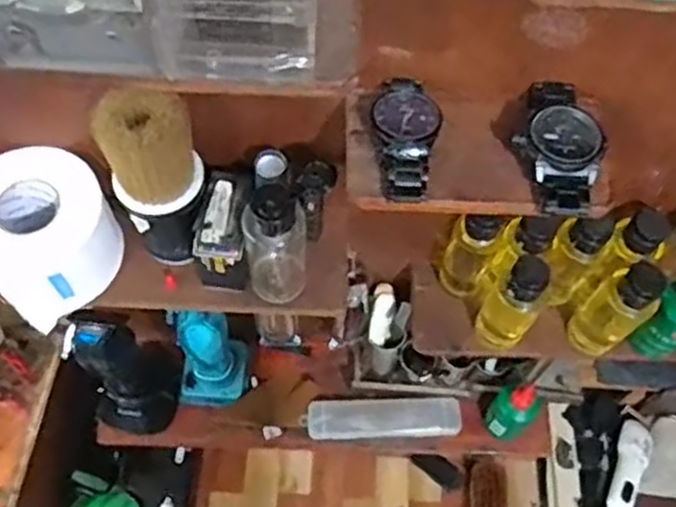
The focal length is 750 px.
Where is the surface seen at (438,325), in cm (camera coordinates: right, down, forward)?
(8.2, 5.9, 60.7)

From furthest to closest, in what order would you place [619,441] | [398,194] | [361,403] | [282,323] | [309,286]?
[619,441] > [361,403] > [282,323] > [309,286] > [398,194]

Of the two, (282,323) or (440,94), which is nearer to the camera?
(440,94)

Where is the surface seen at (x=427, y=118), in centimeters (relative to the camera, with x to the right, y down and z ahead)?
(5.0, -7.4, 41.2)

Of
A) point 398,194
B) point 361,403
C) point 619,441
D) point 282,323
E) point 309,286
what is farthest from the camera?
point 619,441

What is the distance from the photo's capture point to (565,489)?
975 mm

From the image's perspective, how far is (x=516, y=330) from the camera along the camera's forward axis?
22.75 inches

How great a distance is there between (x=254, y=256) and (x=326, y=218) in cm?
6.3

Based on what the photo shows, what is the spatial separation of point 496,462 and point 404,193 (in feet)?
1.834

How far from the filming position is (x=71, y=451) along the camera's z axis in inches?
32.10

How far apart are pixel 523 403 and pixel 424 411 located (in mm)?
113

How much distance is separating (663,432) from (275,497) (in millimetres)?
569

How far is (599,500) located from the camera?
3.228 feet

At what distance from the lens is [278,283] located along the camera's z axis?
0.533m

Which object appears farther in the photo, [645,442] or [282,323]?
[645,442]

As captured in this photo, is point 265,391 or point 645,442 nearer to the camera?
point 265,391

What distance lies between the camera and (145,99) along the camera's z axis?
419 mm

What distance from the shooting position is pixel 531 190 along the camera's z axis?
40.7cm

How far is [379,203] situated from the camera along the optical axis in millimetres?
403

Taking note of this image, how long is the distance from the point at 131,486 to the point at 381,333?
13.89 inches

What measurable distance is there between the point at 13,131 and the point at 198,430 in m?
0.393

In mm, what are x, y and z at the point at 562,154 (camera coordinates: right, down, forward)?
(121, -54, 403)

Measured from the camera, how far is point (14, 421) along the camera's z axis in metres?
0.801
